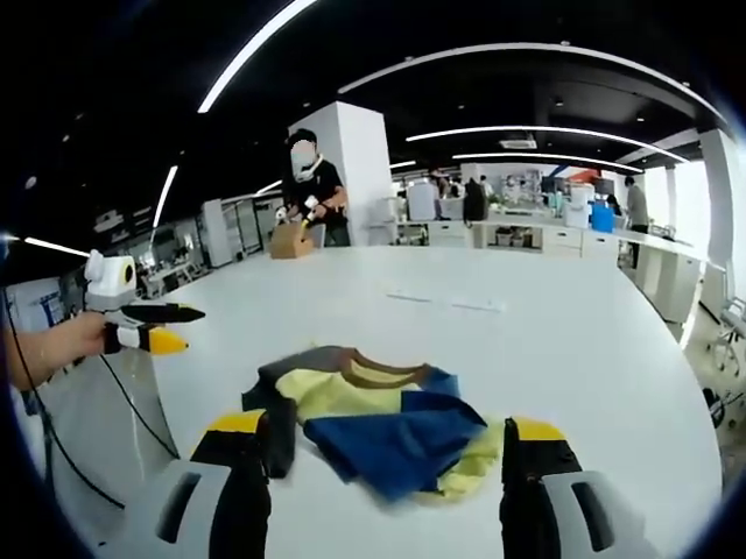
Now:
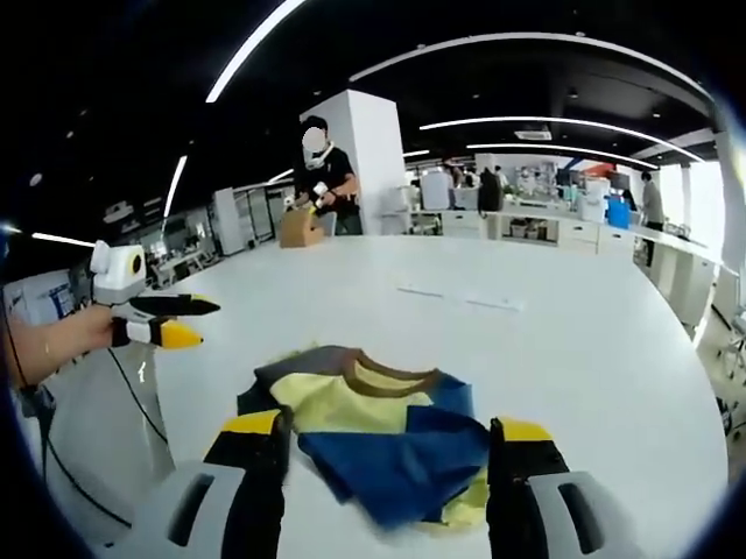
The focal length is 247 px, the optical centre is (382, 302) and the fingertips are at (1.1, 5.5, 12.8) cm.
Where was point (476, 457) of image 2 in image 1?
[465, 429]
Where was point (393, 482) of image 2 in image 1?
[392, 457]
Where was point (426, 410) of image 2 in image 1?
[418, 394]
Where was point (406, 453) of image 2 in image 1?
[402, 430]
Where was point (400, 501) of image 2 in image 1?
[399, 474]
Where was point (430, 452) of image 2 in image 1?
[424, 428]
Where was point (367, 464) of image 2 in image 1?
[368, 442]
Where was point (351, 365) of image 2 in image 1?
[347, 362]
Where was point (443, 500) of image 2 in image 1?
[437, 471]
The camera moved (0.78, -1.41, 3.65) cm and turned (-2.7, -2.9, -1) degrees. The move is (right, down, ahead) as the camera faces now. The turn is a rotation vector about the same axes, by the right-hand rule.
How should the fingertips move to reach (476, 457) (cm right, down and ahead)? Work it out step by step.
In image 1: (465, 429)
Lens distortion: too large to triangulate
Depth ≈ 15.9 cm
Right of the camera ≈ 7.5 cm
Down from the camera ≈ 12.3 cm
Offset = (right, down, depth) - fingertips = (7.5, 12.3, 15.9) - (1.1, 5.5, 12.8) = (6.4, 6.8, 3.1) cm
Between the fingers? no
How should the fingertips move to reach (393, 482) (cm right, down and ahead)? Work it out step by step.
In image 1: (392, 457)
Lens distortion: too large to triangulate
Depth ≈ 16.3 cm
Right of the camera ≈ 0.9 cm
Down from the camera ≈ 14.7 cm
Offset = (right, down, depth) - fingertips = (0.9, 14.7, 16.3) - (1.1, 5.5, 12.8) = (-0.2, 9.2, 3.5) cm
Between the fingers? no
